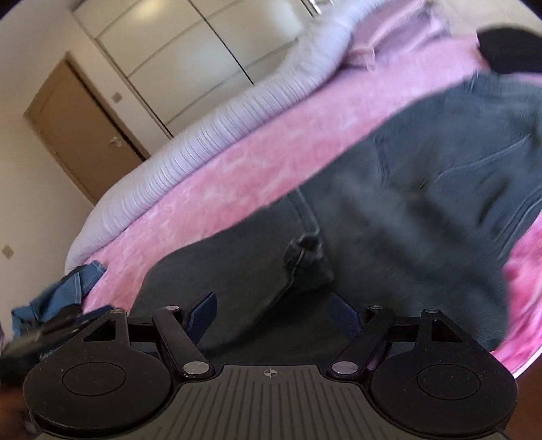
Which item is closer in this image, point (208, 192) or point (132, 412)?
point (132, 412)

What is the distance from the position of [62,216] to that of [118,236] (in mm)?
1379

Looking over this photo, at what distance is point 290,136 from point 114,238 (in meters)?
0.793

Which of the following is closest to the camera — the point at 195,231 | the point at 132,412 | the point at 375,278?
the point at 132,412

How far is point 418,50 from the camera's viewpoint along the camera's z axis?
539 millimetres

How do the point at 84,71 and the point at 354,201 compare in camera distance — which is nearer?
the point at 354,201

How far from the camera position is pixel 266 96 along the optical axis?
744 millimetres

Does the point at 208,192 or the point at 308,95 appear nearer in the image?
the point at 208,192

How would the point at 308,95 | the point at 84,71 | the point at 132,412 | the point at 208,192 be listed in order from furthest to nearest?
the point at 84,71
the point at 308,95
the point at 208,192
the point at 132,412

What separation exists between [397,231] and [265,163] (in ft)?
1.257

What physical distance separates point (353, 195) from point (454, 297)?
0.138 m

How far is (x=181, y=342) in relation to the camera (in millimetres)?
67

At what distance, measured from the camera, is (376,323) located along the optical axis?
76 millimetres

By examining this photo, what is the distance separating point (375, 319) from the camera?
0.258ft

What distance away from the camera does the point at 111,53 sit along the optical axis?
4.512 feet

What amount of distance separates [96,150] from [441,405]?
7.872 ft

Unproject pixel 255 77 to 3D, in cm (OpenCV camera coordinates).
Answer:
(-9.8, -125.8, 175.3)

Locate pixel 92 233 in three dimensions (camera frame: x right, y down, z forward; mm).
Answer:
(-759, 7, 886)

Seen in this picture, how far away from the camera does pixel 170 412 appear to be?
0.040 m

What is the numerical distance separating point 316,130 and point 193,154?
465 millimetres

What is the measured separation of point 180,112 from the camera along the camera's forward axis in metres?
1.823

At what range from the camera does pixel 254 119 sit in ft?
2.507

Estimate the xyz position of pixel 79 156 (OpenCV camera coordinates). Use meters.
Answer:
(-1.692, -0.680, 1.692)
